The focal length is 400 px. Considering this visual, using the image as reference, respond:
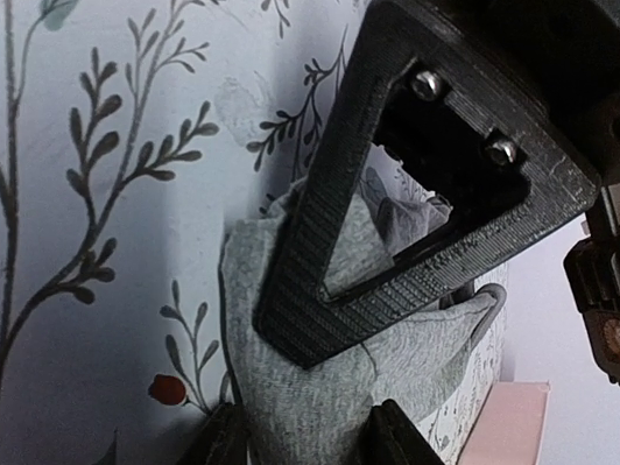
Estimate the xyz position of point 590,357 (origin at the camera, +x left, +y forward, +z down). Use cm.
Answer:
(-44.6, 50.4, 20.3)

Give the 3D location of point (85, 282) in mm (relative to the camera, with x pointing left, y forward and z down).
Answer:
(42, 67, 10)

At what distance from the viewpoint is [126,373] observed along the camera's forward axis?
73 millimetres

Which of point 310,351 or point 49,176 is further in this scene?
point 310,351

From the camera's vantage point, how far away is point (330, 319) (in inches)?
3.26

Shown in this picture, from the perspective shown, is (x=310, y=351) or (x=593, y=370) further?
(x=593, y=370)

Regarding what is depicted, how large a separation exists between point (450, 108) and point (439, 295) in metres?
0.039

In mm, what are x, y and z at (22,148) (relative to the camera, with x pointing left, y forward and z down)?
(50, 55, -14)

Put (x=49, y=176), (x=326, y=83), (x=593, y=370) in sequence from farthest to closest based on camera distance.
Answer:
(x=593, y=370), (x=326, y=83), (x=49, y=176)

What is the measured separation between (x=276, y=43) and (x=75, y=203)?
7.9 cm

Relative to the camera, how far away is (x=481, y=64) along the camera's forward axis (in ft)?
0.224

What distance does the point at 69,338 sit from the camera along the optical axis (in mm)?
63

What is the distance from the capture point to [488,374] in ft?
1.525

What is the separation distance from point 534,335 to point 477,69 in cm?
62.3

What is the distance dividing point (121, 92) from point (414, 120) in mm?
64

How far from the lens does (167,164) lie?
3.24 inches

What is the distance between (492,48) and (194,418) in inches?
4.23

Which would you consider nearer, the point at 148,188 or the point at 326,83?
the point at 148,188

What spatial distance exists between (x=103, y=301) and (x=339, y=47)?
12.5 cm

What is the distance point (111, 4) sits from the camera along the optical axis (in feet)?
0.218

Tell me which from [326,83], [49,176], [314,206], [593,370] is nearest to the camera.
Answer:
[49,176]

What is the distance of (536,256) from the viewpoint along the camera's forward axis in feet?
1.815

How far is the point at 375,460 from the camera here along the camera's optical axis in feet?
0.287
